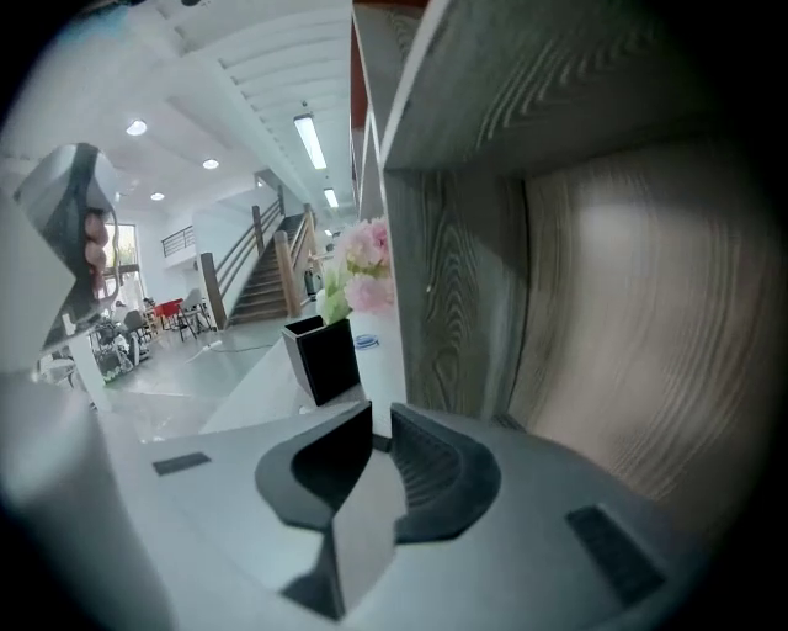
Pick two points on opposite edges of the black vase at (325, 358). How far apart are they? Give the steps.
Real span: about 14.0 cm
Edges: (312, 317), (337, 395)
Apparent span = sqrt((337 - 312)^2 + (395 - 317)^2) = 82 px
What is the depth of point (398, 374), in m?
0.33
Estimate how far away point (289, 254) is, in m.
2.46
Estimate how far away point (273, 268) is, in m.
3.47
